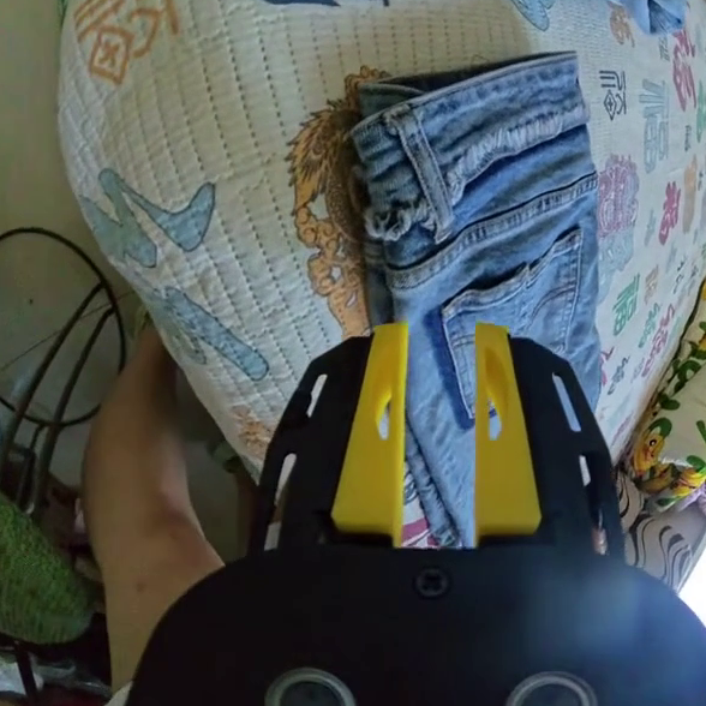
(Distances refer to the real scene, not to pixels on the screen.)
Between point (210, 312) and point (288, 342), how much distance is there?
0.163ft

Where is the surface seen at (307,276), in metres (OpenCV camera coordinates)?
(-0.026, -0.042, 0.188)

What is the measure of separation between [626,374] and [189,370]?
2.536 ft

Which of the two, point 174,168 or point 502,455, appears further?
point 174,168

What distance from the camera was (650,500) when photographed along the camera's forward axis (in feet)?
3.426

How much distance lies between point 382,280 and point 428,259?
0.111 ft

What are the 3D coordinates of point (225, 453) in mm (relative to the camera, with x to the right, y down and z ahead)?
(-295, 225, 738)

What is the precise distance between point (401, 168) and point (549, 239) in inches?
5.55

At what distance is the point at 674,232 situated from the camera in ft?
1.482

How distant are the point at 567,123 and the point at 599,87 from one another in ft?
0.535

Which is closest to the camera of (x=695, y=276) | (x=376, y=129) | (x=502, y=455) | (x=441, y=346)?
(x=502, y=455)

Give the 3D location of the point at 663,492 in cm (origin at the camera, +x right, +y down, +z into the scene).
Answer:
(126.6, 66.2, 96.1)

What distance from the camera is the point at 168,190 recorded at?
14.9 cm

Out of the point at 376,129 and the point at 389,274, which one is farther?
the point at 389,274

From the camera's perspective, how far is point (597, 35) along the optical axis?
180 mm

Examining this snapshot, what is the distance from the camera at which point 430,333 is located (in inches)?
8.52

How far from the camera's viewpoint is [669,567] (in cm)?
75.2

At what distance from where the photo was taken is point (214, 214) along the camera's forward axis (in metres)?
0.157

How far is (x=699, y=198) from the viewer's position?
0.502m

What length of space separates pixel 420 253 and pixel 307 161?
7.7 centimetres

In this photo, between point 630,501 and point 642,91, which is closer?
point 642,91

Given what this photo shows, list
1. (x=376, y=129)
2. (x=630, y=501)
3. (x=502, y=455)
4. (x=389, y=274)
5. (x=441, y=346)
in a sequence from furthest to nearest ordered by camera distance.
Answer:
(x=630, y=501) > (x=441, y=346) > (x=389, y=274) > (x=376, y=129) > (x=502, y=455)

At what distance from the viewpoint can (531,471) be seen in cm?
6.6
